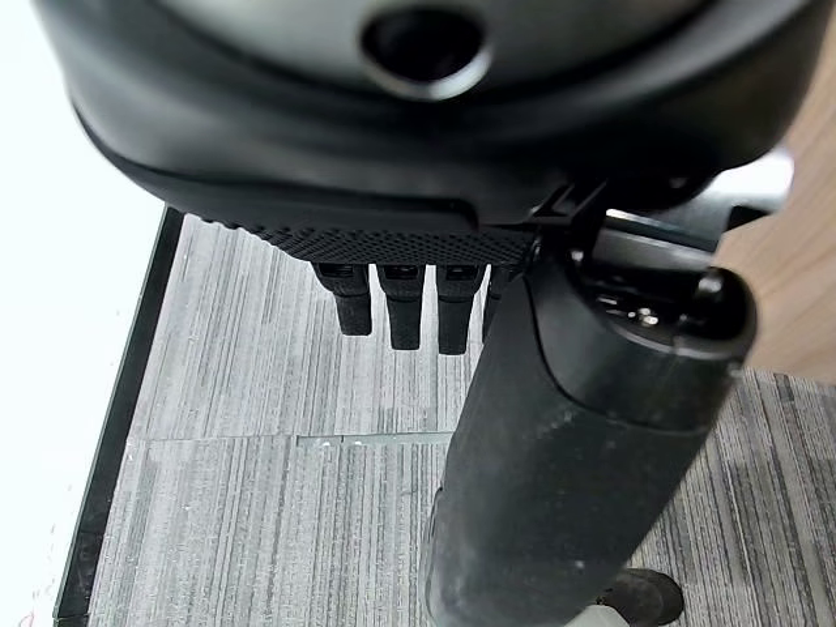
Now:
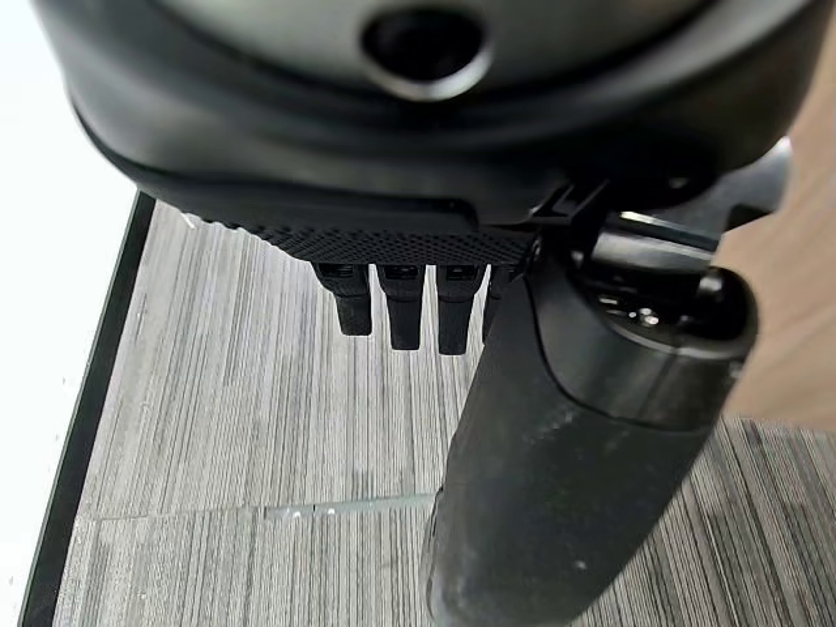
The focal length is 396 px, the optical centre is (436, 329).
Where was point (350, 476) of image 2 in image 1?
[377, 412]
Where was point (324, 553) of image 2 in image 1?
[350, 479]
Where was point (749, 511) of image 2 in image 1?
[772, 464]
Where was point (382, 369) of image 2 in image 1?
hidden
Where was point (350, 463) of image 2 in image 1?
[377, 400]
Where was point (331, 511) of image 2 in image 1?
[357, 442]
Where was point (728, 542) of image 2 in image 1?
[747, 493]
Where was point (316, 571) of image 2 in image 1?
[342, 494]
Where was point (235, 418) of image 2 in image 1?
[272, 355]
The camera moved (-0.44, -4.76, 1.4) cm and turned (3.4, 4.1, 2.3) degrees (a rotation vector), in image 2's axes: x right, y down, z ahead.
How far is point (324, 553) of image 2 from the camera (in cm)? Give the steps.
Same point in image 1: (350, 479)
Lens distortion: small
Corrected for the turn = (350, 479) rotated by (-3.4, -4.1, -2.3) degrees = (324, 514)
Shift in y = 514 - 553 = -39 px
Pixels from centre = 514 - 329 = 185 px
Depth = (focal length * move down - pixels from centre * move ahead) / shift = (396 * (-4.76) - 185 * 1.4) / (-39) = (-1884.96 - 259) / (-39) = -2143.96 / (-39) = 55.0 cm
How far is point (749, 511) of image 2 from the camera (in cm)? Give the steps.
Same point in image 1: (772, 464)
Lens distortion: small
Corrected for the turn = (772, 464) rotated by (-3.4, -4.1, -2.3) degrees = (737, 470)
Shift in y = 470 - 511 = -41 px
Pixels from centre = 470 - 329 = 141 px
Depth = (focal length * move down - pixels from centre * move ahead) / shift = (396 * (-4.76) - 141 * 1.4) / (-41) = (-1884.96 - 197.4) / (-41) = -2082.36 / (-41) = 50.8 cm
